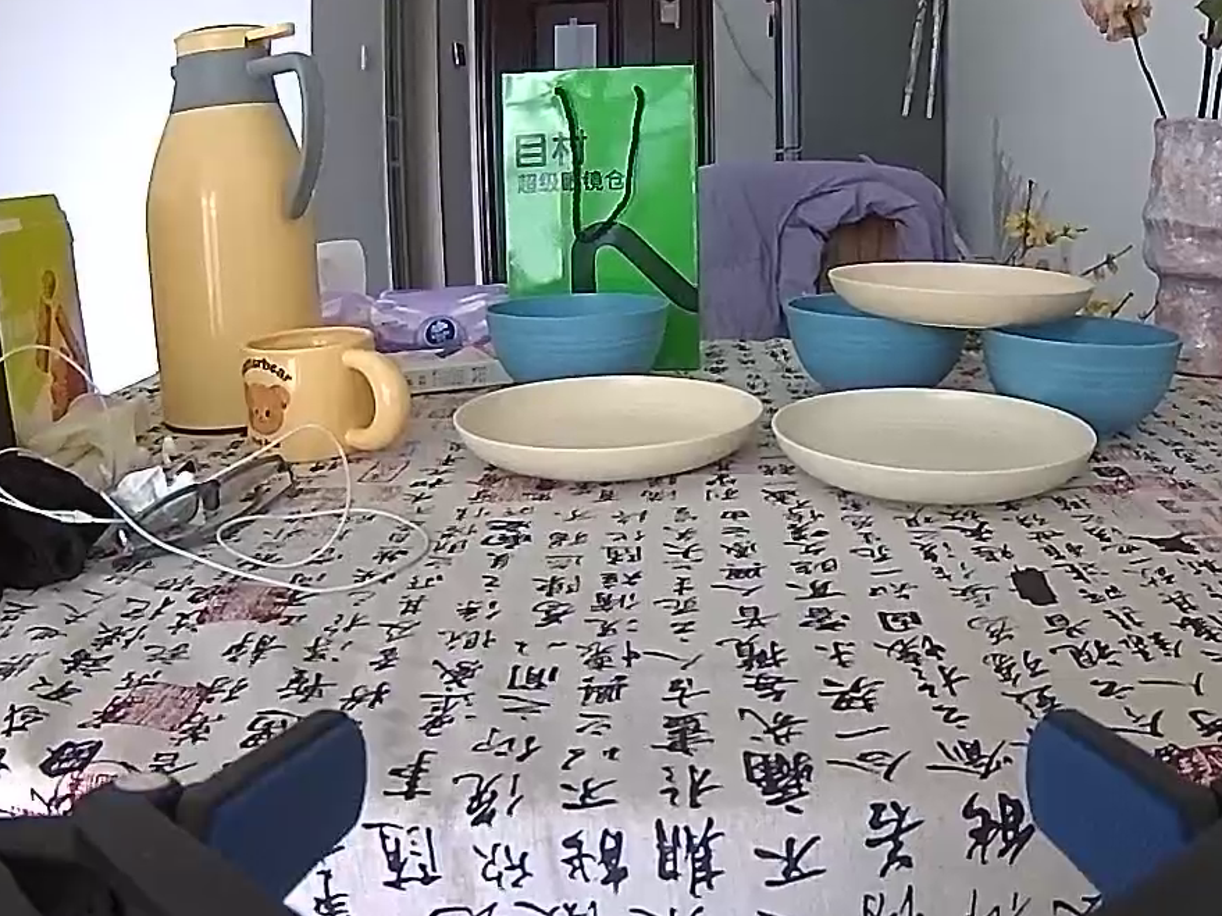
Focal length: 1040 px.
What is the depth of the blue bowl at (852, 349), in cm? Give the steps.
Real span ≈ 12.2 cm
Opposite edges: (789, 331), (947, 374)
Span in pixels = √((947 - 789)² + (374 - 331)²) = 164 px
Distance from the camera = focal length · real span / span in pixels = 1040 · 12.2 / 164 = 77.4 cm
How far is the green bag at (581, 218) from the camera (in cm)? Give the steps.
Real span ≈ 16.5 cm
Opposite edges: (506, 220), (695, 217)
Span in pixels = √((695 - 506)² + (220 - 217)²) = 189 px
Distance from the camera = focal length · real span / span in pixels = 1040 · 16.5 / 189 = 90.8 cm
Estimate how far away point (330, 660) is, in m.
0.382
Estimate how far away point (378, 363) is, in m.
0.633
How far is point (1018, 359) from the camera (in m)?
0.658
